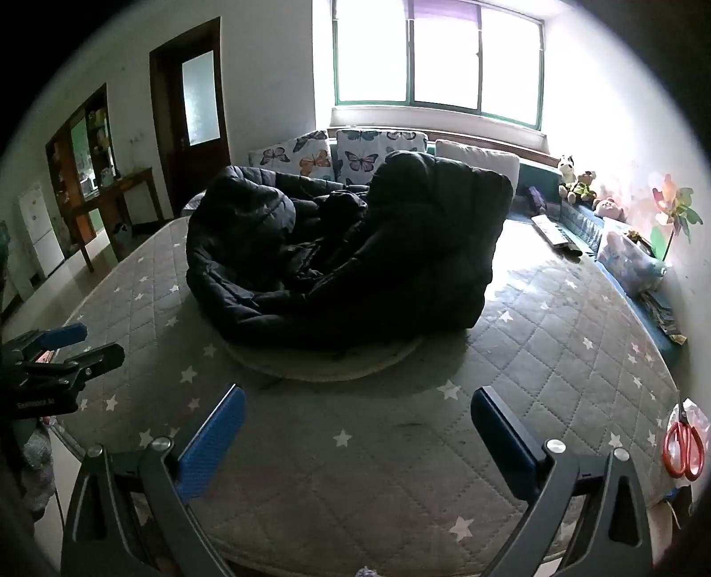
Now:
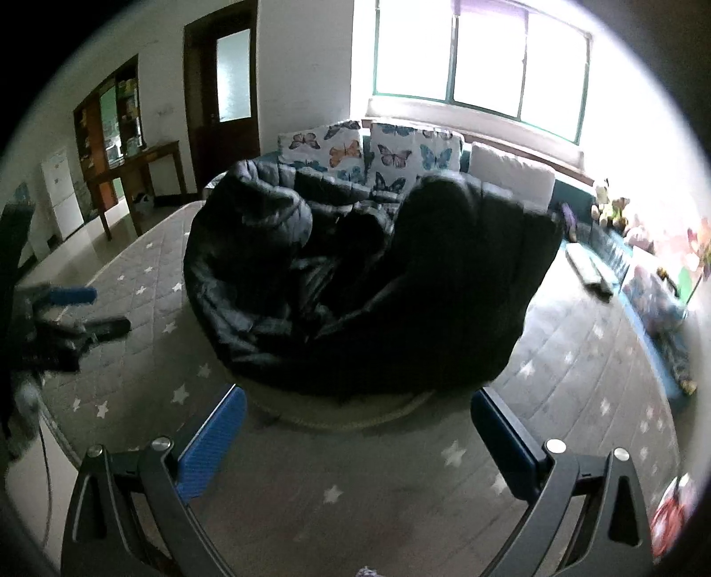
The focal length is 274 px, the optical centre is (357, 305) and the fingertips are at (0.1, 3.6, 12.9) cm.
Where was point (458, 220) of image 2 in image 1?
[417, 184]
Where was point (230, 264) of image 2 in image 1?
[227, 252]
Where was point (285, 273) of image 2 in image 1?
[276, 257]
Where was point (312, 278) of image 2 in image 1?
[301, 253]
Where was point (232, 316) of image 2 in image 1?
[235, 288]
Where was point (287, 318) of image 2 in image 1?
[283, 289]
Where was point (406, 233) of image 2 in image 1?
[376, 200]
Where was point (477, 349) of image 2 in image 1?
[451, 292]
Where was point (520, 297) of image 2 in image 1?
[480, 246]
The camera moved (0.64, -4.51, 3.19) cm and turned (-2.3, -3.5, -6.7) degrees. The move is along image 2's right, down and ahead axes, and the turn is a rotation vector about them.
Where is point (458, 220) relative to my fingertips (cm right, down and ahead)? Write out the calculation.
Match in image 1: (417, 184)
Lens distortion: too large to triangulate
Depth: about 17.2 cm
Right of the camera: about 6.9 cm
Down from the camera: about -5.8 cm
From the fingertips = (right, down, depth) - fingertips = (6.9, -5.8, 17.2) - (0.1, 3.6, 12.9) = (6.8, -9.4, 4.3) cm
Would the fingertips close on that exact spot? no
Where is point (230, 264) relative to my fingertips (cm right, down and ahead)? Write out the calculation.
Match in image 1: (227, 252)
Lens distortion: too large to triangulate
Depth: about 24.5 cm
Right of the camera: about -12.4 cm
Down from the camera: about -4.0 cm
From the fingertips = (right, down, depth) - fingertips = (-12.4, -4.0, 24.5) - (0.1, 3.6, 12.9) = (-12.5, -7.6, 11.6) cm
Would the fingertips close on that exact spot? no
